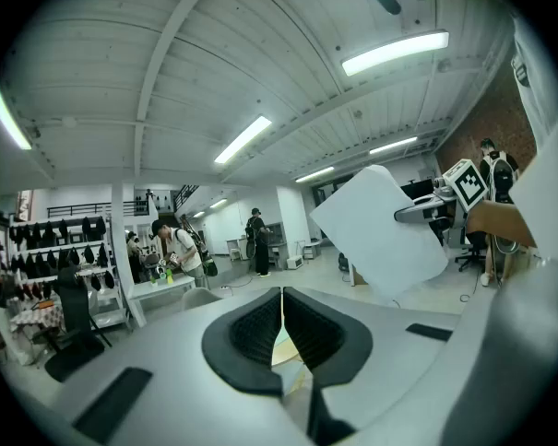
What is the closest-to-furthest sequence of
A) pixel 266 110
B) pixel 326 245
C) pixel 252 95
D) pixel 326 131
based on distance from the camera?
pixel 252 95
pixel 266 110
pixel 326 131
pixel 326 245

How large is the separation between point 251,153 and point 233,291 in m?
2.822

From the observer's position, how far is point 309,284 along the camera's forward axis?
255.1cm

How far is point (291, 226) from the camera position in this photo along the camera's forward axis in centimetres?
424.1

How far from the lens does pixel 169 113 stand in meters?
1.222

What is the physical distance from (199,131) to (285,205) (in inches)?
116.85

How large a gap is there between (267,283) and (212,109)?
10.912 feet

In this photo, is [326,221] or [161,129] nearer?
[326,221]

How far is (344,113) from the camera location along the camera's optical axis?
6.234 ft

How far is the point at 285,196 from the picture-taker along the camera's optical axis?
4.272m

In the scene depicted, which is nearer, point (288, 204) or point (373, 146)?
point (373, 146)

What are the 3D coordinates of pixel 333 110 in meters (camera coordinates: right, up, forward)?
(0.804, 1.655, 1.620)

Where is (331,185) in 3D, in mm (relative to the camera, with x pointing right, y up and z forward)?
(1995, 1415, 4985)

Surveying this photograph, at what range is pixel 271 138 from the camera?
7.552 ft

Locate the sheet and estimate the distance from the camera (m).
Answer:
[379, 235], 0.284 m

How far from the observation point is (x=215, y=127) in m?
1.786

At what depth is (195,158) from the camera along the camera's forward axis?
8.081 ft

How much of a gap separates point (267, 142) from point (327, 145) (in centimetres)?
153.6
